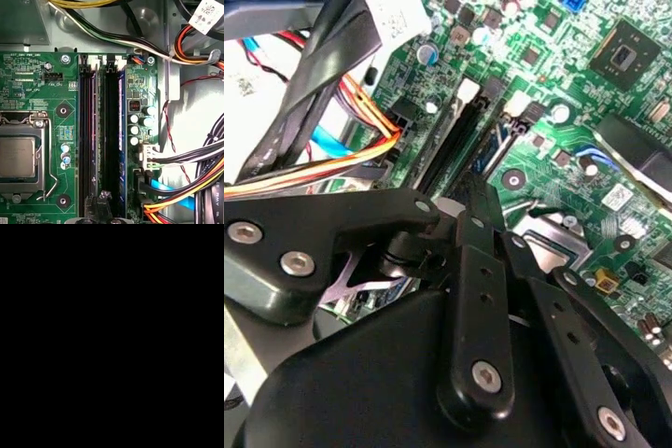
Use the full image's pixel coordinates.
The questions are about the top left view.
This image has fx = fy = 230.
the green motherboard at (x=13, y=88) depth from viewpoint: 0.185 m
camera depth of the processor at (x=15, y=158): 0.178 m
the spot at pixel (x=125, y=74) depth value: 0.173 m
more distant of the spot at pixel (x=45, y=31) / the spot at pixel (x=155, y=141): The spot at pixel (x=155, y=141)
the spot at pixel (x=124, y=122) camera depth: 0.175 m
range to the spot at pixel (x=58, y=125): 0.190 m
